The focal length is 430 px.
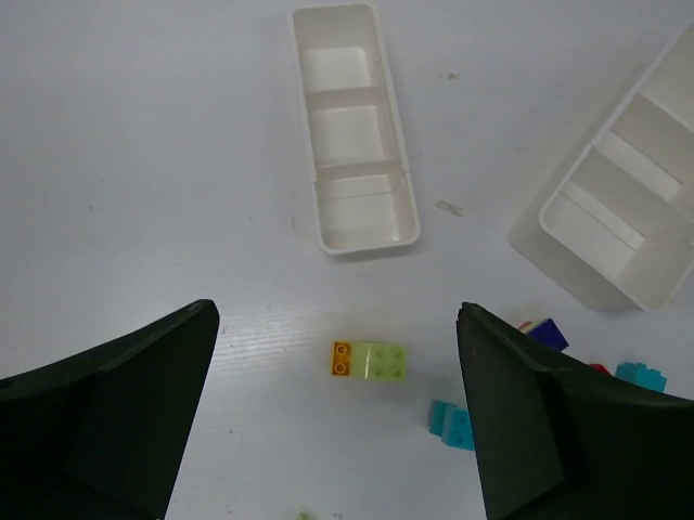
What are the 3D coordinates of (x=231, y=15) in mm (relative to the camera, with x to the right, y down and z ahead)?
(-138, -297, 504)

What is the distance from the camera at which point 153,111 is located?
476 millimetres

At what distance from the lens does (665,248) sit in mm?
437

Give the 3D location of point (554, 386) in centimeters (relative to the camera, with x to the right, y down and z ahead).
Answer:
(3.7, 2.2, 7.6)

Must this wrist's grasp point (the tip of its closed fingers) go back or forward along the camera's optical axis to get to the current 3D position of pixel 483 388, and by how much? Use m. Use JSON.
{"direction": "back", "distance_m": 0.035}

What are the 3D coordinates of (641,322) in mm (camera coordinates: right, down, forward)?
(328, 65, 470)

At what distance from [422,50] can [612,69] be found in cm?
24.3

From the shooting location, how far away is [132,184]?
1.503ft

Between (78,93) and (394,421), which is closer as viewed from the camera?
(394,421)

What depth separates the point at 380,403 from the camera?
0.43 metres

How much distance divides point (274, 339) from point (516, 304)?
0.862 feet

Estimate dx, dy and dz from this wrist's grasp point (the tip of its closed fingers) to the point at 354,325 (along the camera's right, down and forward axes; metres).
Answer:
(0.013, 0.048, 0.297)

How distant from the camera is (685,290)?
18.91 inches

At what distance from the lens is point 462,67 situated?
1.689 feet

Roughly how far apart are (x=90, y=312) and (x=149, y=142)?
0.632ft

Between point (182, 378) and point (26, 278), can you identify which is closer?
point (182, 378)

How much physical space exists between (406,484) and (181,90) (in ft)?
1.61

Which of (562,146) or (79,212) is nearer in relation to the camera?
(79,212)

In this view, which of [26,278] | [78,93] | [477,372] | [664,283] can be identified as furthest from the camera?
[78,93]

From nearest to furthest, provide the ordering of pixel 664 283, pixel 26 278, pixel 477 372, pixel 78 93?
pixel 477 372 < pixel 664 283 < pixel 26 278 < pixel 78 93

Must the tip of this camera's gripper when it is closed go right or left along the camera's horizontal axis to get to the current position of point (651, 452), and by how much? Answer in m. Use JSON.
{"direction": "right", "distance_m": 0.044}

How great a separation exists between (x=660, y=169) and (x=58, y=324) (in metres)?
0.69

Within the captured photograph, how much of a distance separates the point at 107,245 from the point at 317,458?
1.010ft

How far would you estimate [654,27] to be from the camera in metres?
0.55

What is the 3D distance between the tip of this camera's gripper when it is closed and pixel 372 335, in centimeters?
30.4

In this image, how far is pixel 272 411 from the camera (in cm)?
42.4

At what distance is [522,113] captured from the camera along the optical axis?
50.9 centimetres
